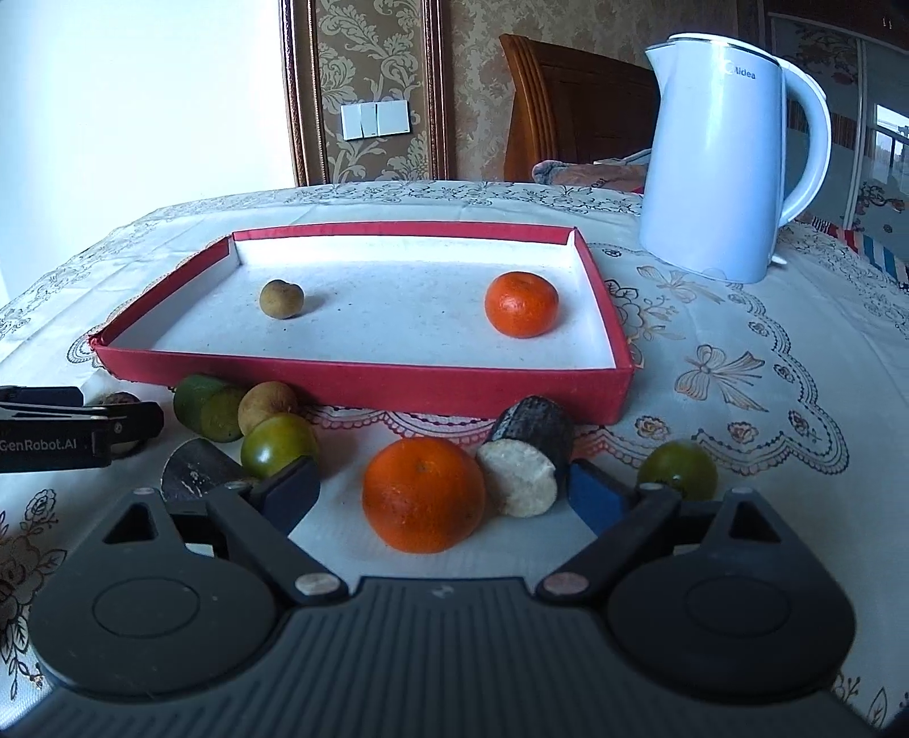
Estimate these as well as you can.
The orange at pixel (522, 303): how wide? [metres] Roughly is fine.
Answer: 0.04 metres
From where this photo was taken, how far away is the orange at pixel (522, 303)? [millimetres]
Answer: 233 millimetres
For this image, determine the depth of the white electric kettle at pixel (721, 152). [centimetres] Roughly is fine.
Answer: 28 centimetres
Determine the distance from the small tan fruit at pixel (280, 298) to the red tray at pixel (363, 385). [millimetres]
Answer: 118 millimetres
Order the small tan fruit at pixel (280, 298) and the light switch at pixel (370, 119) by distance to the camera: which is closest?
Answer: The small tan fruit
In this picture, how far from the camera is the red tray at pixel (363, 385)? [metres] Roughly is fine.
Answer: 0.19 metres
